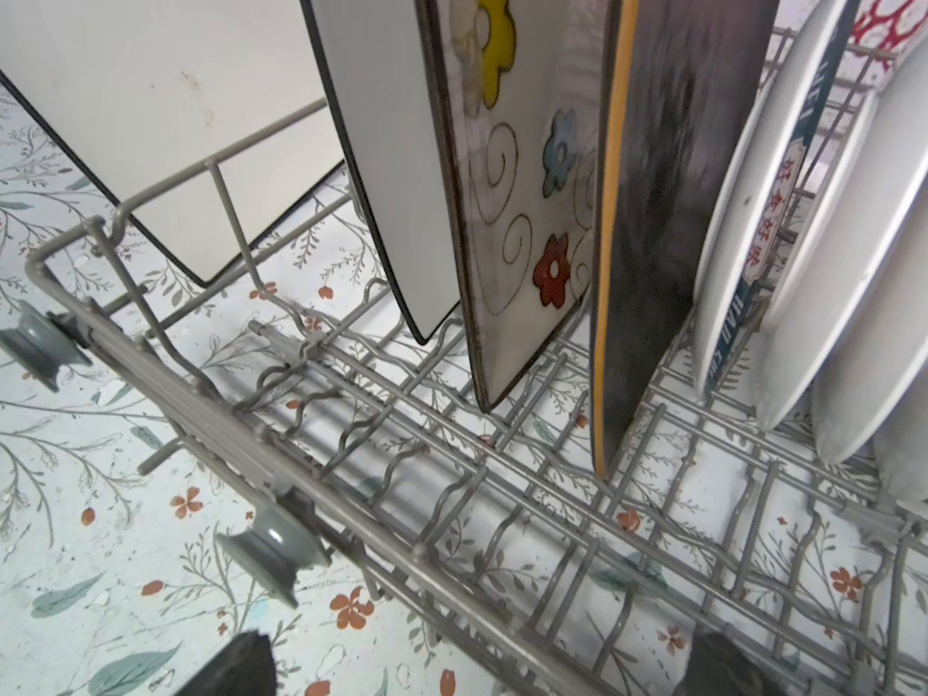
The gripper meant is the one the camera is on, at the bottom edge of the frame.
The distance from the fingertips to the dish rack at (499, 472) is 0.15 meters.
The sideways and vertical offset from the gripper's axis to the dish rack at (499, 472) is 0.01 meters right and 0.06 meters down.
